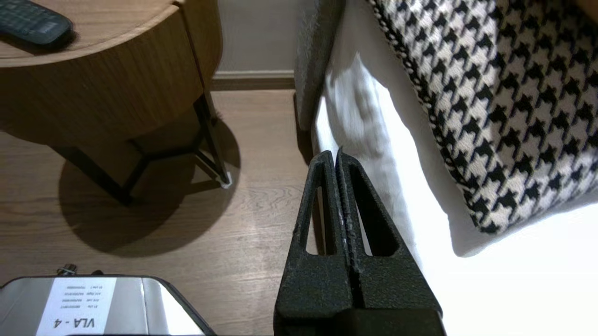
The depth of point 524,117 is 24.0 cm.
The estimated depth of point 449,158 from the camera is 27.0 cm.
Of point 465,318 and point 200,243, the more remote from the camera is point 200,243.
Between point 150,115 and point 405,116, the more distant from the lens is point 150,115.
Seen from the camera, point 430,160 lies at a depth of 30.5 cm.
